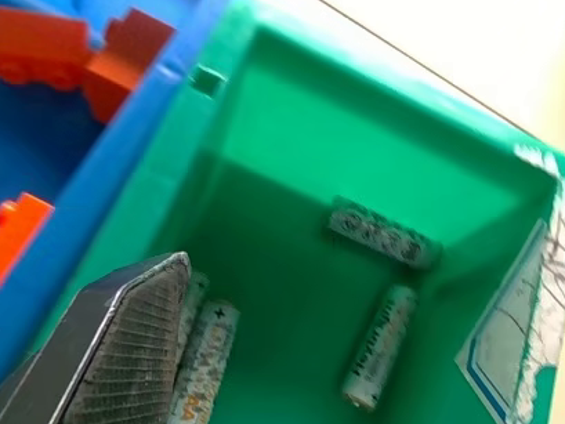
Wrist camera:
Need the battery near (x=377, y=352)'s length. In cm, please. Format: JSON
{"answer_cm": 4.9}
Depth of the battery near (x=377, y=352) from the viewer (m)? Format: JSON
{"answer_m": 0.204}
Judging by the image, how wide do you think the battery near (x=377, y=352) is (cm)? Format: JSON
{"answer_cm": 1.3}
